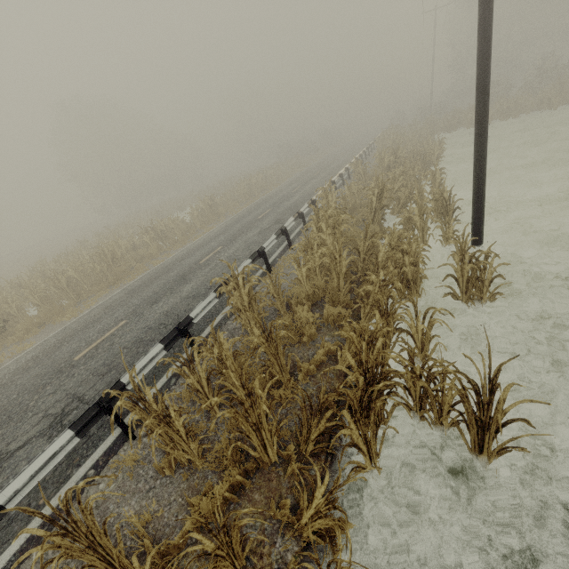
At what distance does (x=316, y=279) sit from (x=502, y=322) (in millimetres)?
4000

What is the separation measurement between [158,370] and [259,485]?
373 cm

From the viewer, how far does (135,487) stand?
14.0 ft

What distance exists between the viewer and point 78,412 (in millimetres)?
5875

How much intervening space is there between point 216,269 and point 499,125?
28650mm

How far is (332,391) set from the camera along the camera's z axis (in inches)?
194

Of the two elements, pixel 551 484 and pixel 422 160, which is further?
pixel 422 160

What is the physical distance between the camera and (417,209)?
845 cm

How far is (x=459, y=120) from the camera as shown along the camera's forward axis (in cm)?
2856

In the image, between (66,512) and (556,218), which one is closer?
(66,512)

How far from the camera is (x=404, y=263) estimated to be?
636 cm

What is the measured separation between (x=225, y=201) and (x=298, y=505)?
2560cm

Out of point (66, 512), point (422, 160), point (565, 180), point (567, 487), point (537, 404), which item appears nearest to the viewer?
point (66, 512)

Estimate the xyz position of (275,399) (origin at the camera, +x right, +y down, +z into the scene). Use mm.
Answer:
(-122, 1503, 3715)

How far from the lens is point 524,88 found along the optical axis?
28.3 m

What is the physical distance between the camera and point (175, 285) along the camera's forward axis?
10.8 metres

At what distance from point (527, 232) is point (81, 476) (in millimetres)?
12309

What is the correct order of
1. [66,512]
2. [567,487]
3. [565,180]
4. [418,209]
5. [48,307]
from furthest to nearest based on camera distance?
[48,307] > [565,180] > [418,209] > [567,487] > [66,512]

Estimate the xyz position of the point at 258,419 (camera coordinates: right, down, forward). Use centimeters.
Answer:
(-33, 169, 358)

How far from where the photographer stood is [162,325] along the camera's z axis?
8.20 meters

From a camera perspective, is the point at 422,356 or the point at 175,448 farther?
the point at 422,356
